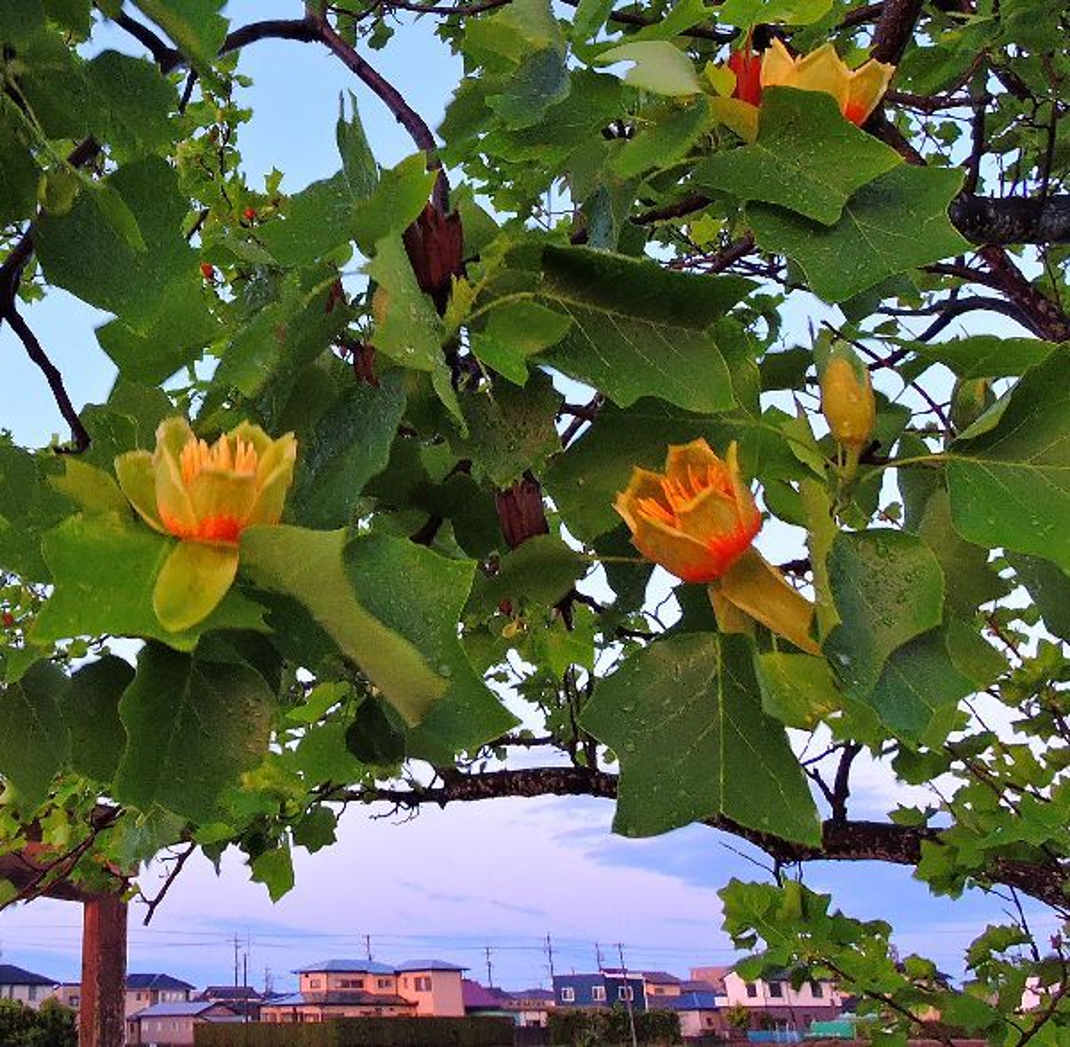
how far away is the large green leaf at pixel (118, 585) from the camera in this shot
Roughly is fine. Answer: approx. 73cm
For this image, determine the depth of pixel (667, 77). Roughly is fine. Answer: approx. 75cm
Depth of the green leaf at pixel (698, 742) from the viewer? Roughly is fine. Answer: approx. 75cm
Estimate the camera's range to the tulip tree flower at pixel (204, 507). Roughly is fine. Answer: approx. 74cm
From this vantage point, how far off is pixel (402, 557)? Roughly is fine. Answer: approx. 74cm
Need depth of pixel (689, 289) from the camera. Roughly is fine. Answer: approx. 75cm
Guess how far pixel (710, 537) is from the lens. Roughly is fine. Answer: approx. 74cm
